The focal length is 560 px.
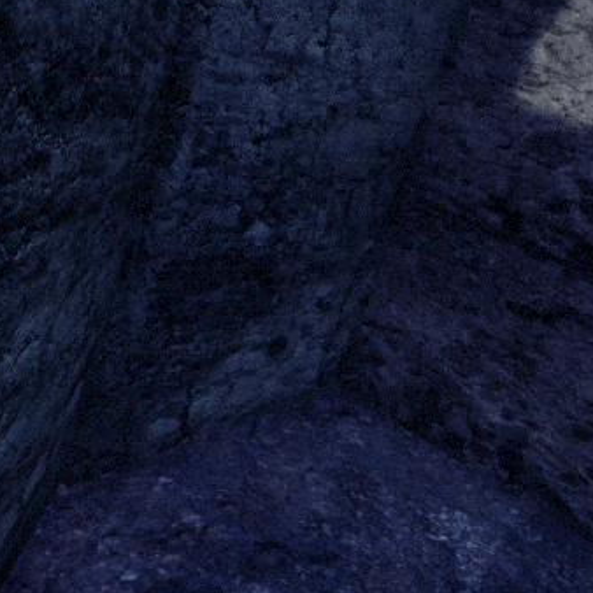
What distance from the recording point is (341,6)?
9.39 feet

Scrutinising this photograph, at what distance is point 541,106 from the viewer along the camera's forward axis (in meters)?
3.63

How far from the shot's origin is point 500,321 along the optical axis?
12.8ft

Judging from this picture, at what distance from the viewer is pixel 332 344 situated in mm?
4349

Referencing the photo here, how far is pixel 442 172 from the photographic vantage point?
4068 mm

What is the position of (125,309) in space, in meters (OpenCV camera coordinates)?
(-0.77, 0.06, 2.61)

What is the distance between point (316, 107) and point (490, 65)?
1558 millimetres

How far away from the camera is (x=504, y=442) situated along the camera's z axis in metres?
3.96

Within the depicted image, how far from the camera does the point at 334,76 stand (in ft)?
10.00

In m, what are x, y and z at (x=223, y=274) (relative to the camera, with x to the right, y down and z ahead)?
(-0.38, -0.12, 3.04)

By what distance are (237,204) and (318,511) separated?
1.76 meters

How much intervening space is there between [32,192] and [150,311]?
1.44 metres

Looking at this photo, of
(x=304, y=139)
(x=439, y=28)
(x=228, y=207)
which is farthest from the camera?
(x=439, y=28)

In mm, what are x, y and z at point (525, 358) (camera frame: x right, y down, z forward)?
(1599, 431, 3829)

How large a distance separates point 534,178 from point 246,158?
6.76ft

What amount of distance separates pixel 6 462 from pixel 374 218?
292 centimetres

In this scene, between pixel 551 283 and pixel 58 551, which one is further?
pixel 551 283

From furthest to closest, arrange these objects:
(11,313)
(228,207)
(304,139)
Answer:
(304,139) > (228,207) > (11,313)

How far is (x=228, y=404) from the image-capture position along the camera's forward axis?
3595 mm

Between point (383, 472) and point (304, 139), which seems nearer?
point (304, 139)

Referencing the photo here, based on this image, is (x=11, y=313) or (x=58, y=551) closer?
(x=11, y=313)

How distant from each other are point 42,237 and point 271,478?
7.48 ft

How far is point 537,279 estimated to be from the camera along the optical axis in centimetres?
374
